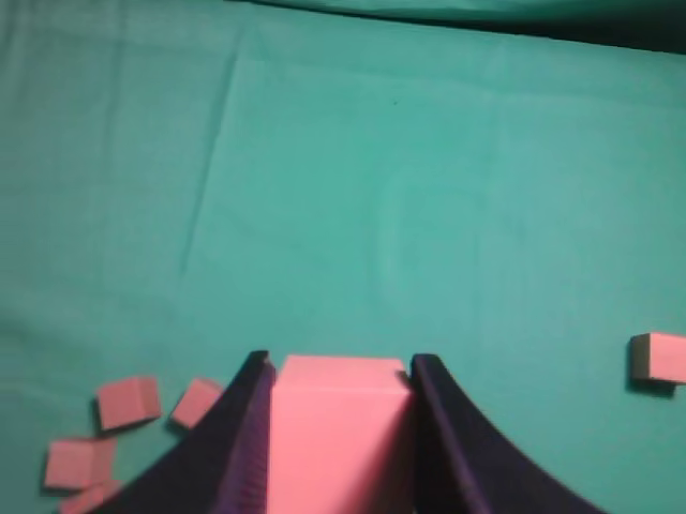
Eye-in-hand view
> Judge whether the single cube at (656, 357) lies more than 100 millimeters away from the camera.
yes
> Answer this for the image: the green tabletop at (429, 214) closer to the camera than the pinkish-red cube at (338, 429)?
no
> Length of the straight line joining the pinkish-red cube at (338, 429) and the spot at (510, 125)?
They're about 368 millimeters apart.
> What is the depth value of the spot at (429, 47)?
The camera is 447 millimeters from the spot at (429, 47).
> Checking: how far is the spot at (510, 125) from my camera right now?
Roughly 422 millimeters.
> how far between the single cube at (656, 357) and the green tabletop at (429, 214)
Close to 179 millimeters.
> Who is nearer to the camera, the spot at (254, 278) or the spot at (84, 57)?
Closer: the spot at (254, 278)
